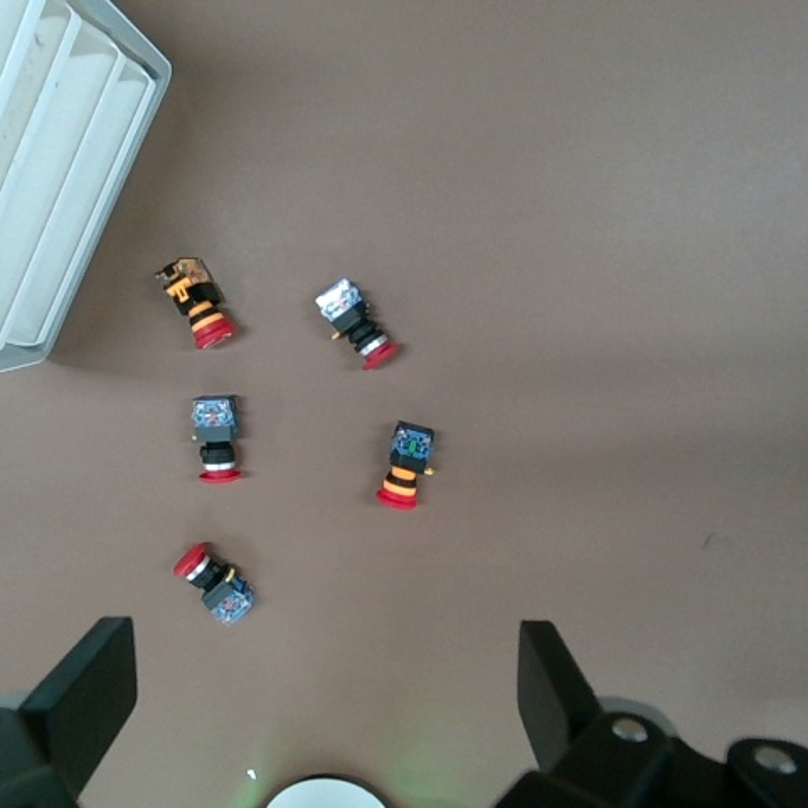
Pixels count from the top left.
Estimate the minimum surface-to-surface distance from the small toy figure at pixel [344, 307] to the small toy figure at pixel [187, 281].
3.0 inches
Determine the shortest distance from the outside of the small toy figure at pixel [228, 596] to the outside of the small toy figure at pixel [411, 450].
6.3 inches
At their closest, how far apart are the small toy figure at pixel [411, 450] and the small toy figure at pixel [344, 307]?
2.1 inches
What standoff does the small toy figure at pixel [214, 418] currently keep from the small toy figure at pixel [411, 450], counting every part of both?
5.0 inches
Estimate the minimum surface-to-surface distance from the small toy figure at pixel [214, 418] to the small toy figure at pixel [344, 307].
4.2 inches
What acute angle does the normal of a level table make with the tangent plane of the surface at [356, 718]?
90°
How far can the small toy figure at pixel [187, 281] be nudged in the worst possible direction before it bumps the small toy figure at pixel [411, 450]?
6.5 inches
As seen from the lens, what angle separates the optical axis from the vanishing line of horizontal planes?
79°
